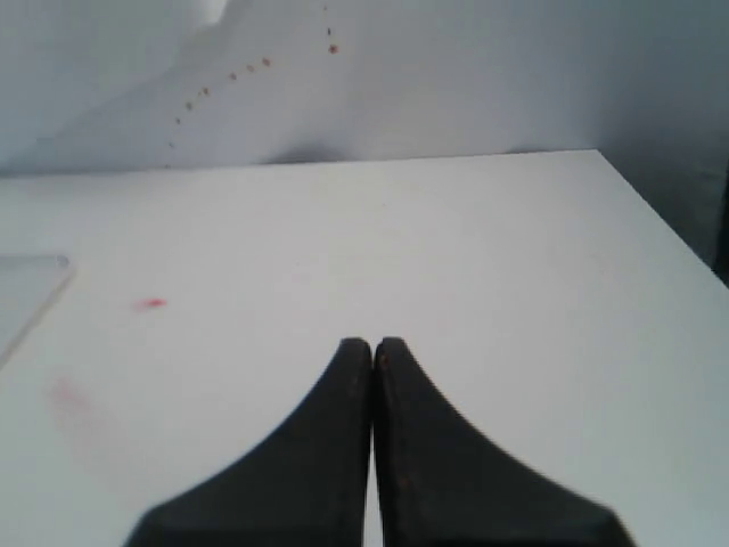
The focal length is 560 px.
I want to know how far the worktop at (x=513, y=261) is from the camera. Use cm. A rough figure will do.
51cm

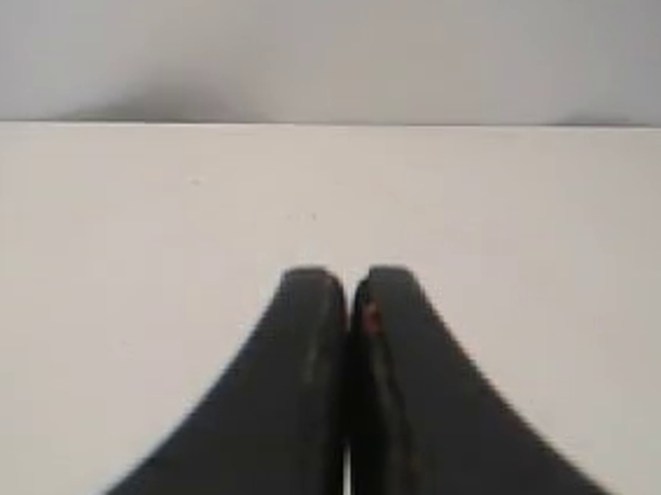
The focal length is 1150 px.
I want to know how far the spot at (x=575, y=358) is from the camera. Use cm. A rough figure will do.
52cm

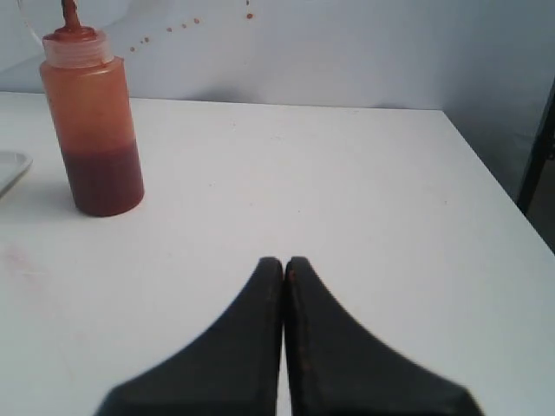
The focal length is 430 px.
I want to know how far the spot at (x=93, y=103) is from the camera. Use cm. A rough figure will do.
38cm

